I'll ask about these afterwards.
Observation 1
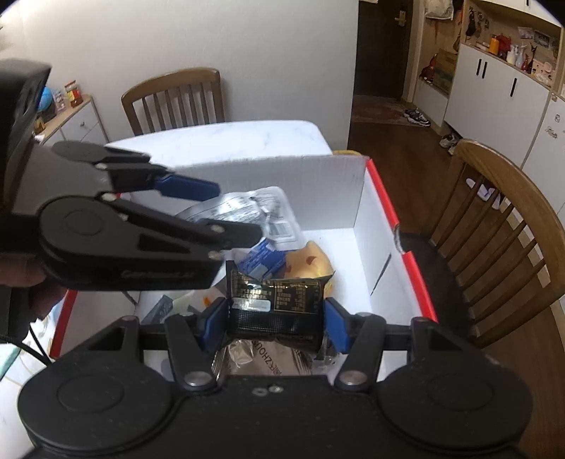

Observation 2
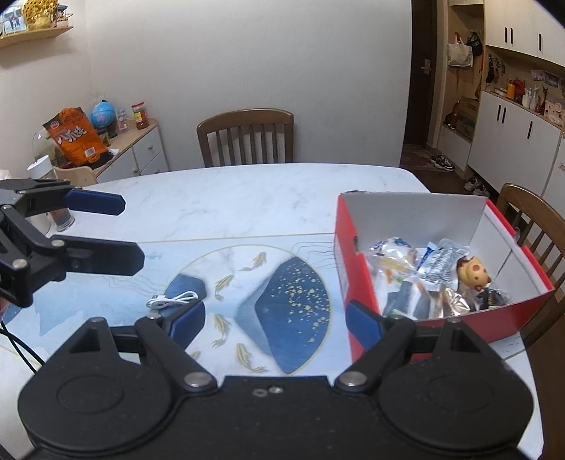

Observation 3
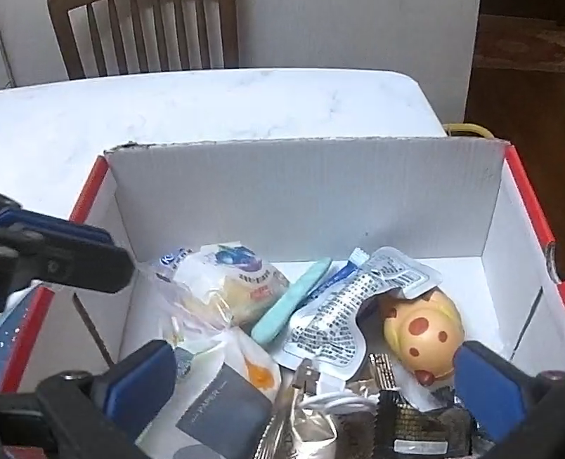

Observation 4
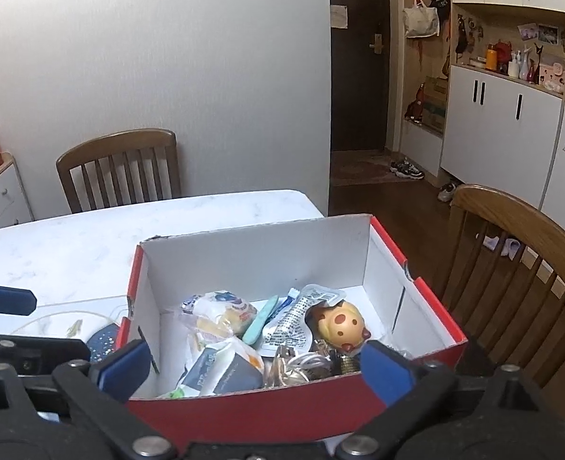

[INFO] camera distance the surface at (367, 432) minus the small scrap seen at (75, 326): -34.4 cm
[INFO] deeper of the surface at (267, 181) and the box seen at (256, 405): The surface at (267, 181)
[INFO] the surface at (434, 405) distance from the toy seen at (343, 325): 27.7 cm
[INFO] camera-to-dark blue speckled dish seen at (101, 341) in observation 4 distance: 38.5 cm
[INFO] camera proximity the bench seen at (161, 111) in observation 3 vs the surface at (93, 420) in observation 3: The surface at (93, 420) in observation 3
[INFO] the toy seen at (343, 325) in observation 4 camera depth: 34.0 cm
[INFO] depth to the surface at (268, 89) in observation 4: 125.6 cm
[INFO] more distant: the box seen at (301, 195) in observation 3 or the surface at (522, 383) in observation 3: The box seen at (301, 195) in observation 3
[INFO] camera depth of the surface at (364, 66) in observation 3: 131.8 cm
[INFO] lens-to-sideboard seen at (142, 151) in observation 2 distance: 103.6 cm
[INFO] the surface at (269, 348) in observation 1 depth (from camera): 19.7 cm
